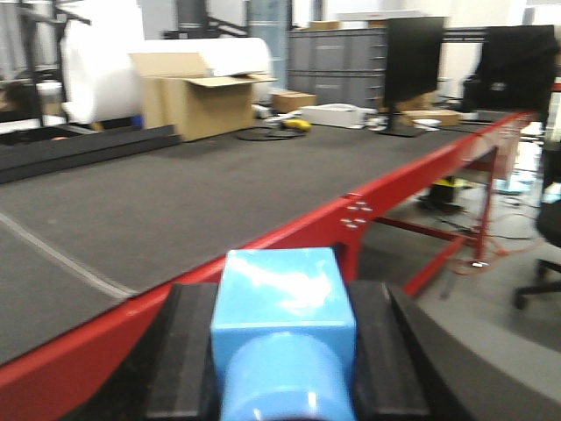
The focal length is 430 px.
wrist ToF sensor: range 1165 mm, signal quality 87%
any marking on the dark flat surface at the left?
A pale straight line across it
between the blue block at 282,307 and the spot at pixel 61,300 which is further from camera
the spot at pixel 61,300
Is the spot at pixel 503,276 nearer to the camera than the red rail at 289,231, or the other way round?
the red rail at 289,231
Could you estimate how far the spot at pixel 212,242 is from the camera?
89.3 cm
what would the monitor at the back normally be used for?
It's normally used to display a computer's output.
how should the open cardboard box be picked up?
Support it from underneath and don't pull on the loose flaps.
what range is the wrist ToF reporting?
1165 mm
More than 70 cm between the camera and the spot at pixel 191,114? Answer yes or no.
yes
